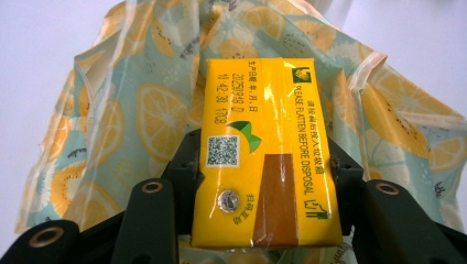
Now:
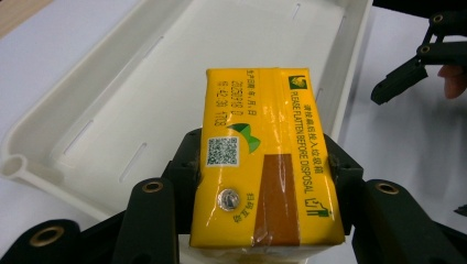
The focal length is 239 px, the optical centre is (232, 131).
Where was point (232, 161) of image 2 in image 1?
moved
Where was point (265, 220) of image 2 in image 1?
moved
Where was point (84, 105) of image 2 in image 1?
out of view
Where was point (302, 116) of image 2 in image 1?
moved
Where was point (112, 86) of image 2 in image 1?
out of view
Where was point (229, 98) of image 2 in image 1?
moved
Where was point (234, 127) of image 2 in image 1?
moved
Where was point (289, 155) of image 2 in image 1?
moved
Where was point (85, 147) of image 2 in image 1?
out of view
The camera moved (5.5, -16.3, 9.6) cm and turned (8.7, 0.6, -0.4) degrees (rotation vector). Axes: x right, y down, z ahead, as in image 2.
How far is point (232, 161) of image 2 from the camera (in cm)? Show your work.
Match in image 1: it moved, so can't triangulate
Depth by eye ≈ 7.8 cm
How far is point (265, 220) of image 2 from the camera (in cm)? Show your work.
Match in image 1: it moved, so can't triangulate
Depth by eye ≈ 6.8 cm
